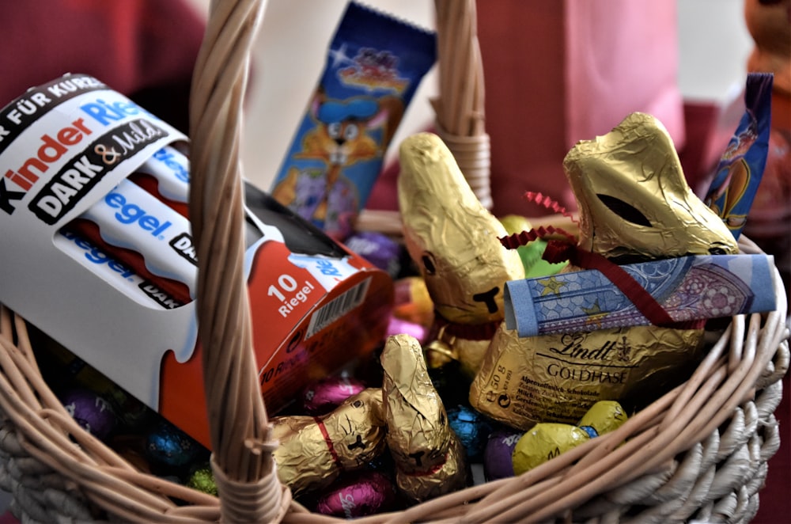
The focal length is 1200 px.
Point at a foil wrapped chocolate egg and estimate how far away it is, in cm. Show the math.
Pixel: (357, 495)
Endpoints: (316, 504), (395, 487)
Apparent span = √((395 - 316)² + (504 - 487)²) = 81 px
Physical span ≈ 2.2 cm
Distance = focal length × physical span / apparent span = 1200 × 2.2 / 81 = 32.6 cm
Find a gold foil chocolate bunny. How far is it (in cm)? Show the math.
Pixel: (617, 232)
Endpoints: (524, 429), (671, 142)
Apparent span = √((671 - 524)² + (429 - 142)²) = 322 px
Physical span ≈ 8.9 cm
Distance = focal length × physical span / apparent span = 1200 × 8.9 / 322 = 33.2 cm
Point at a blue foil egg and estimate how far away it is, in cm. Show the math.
Pixel: (470, 430)
Endpoints: (458, 405), (482, 455)
Apparent span = √((482 - 458)² + (455 - 405)²) = 55 px
Physical span ≈ 1.6 cm
Distance = focal length × physical span / apparent span = 1200 × 1.6 / 55 = 34.9 cm
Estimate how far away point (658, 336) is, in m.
0.331
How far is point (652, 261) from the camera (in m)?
0.331
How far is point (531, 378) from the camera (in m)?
0.338
